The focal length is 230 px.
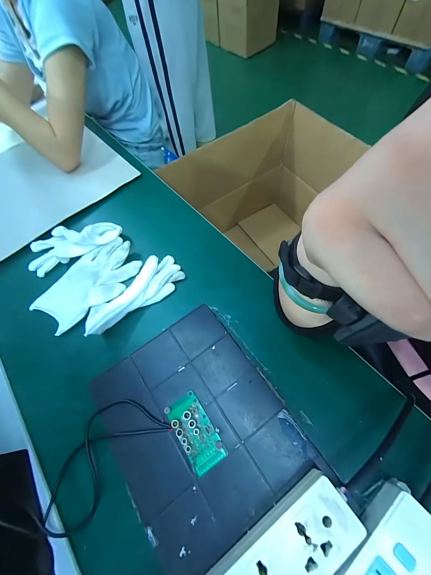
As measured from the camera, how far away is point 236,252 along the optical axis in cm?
40.1

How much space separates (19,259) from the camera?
1.416ft

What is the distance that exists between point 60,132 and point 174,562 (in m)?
0.69

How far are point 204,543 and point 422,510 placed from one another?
0.22 meters

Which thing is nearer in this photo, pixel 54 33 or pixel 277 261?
pixel 54 33

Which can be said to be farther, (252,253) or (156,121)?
(156,121)

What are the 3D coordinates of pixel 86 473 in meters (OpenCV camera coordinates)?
(-0.154, 0.222, 0.277)

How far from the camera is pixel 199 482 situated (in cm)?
25.2

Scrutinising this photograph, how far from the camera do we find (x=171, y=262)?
39.5cm

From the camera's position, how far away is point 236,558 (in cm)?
20.5

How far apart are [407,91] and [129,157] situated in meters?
2.28

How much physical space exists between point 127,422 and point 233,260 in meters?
0.28

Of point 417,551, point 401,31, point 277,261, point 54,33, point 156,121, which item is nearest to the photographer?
point 417,551

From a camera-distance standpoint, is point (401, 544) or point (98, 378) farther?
point (98, 378)

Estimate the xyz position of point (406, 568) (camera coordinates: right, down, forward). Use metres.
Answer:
(0.171, 0.251, 0.207)

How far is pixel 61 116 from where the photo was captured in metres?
0.46

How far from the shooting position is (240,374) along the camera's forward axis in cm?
29.6

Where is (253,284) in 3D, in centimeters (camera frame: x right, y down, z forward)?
(6.0, -0.5, 37.2)

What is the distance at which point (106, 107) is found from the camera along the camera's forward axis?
0.57 metres

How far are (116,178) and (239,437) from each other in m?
0.53

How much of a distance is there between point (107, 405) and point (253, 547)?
0.21 metres

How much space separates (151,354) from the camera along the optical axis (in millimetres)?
316

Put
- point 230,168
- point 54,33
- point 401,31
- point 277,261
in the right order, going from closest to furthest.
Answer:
point 54,33, point 230,168, point 277,261, point 401,31
